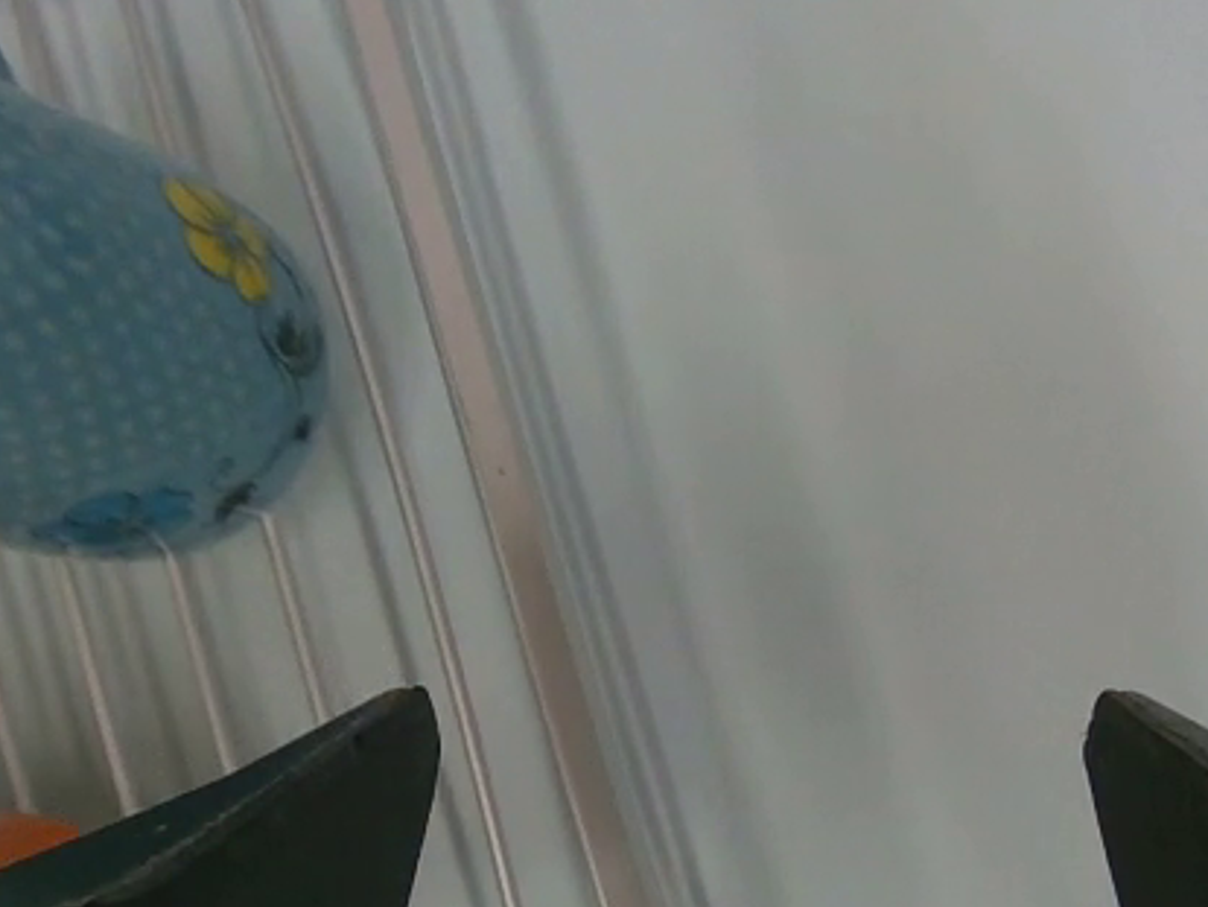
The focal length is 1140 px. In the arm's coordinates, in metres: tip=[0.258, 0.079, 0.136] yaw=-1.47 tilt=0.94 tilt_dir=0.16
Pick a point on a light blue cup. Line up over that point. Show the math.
Light blue cup: pixel (71, 345)
Spot straight below the gripper: (795, 660)
Offset right in the picture ≈ -0.109 m
Offset up in the picture ≈ 0.054 m
Picture right, in the arm's axes = (cos(yaw), sin(yaw)) = (cos(-1.47), sin(-1.47)) = (0.101, -0.995)
Picture up, in the arm's axes = (-sin(yaw), cos(yaw)) = (0.995, 0.101)
Move = offset right × picture right + offset up × picture up = -0.109 × (0.101, -0.995) + 0.054 × (0.995, 0.101) = (0.043, 0.114) m
New position = tip + move = (0.258, 0.079) + (0.043, 0.114) = (0.301, 0.193) m
Length of the move = √(0.043² + 0.114²) = 0.122 m
Lined up before moving (within 0.02 m)? 0.122 ≥ 0.02, so no
